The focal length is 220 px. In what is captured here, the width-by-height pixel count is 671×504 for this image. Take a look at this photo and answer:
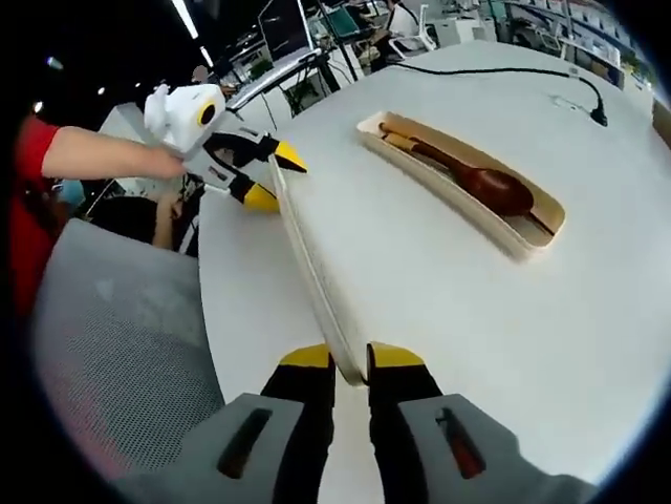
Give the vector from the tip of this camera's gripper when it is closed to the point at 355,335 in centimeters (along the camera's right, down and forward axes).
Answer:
(-0.5, 0.6, 1.7)

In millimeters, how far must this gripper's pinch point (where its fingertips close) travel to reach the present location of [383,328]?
19

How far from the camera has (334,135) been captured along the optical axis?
30.8 centimetres

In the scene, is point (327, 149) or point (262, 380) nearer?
point (262, 380)

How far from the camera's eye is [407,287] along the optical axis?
149 millimetres

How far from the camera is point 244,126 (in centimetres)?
22.0

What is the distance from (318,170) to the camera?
0.270m

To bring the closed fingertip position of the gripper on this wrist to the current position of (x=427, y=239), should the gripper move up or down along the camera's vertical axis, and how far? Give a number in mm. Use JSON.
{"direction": "up", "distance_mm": 61}

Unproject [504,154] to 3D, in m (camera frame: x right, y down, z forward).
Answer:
(0.165, -0.096, 0.172)

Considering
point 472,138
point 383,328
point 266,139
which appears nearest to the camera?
point 383,328

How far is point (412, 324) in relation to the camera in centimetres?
13.4

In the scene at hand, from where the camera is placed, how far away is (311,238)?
8.25 inches

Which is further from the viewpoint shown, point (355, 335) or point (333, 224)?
point (333, 224)

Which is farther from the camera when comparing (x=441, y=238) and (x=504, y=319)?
(x=441, y=238)

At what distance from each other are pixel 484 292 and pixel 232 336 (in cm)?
22.2

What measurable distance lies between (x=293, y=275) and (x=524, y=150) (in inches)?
10.86

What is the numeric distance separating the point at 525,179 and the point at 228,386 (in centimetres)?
31.1

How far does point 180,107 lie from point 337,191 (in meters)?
0.190

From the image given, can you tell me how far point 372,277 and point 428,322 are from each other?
0.176 feet

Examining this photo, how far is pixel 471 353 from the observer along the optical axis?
10.9cm

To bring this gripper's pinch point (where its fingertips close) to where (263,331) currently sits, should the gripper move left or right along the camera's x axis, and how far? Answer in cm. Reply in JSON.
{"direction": "left", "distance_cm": 8.4}

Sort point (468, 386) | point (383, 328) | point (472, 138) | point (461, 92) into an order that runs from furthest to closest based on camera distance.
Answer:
1. point (461, 92)
2. point (472, 138)
3. point (383, 328)
4. point (468, 386)

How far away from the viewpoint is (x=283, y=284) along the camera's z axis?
195 millimetres

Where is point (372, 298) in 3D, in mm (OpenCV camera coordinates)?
(19, 37, 155)

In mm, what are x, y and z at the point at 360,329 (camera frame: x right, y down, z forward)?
(10, 57, 146)

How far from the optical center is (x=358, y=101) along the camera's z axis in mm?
363

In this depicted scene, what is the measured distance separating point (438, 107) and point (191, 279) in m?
0.495
